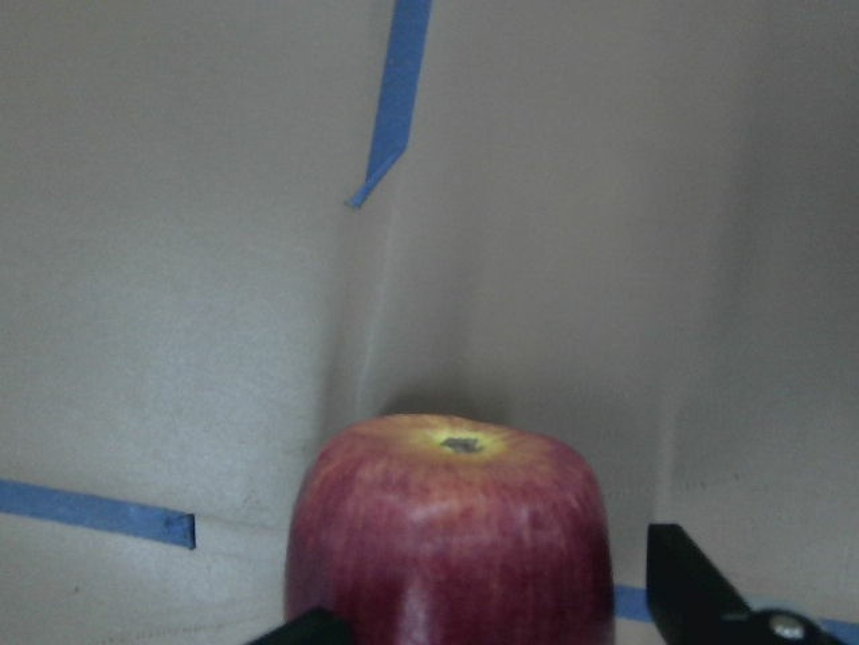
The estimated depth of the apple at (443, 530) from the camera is 13.1 cm.
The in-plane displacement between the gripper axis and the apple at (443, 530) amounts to 0.9 cm left and 1.7 cm up.
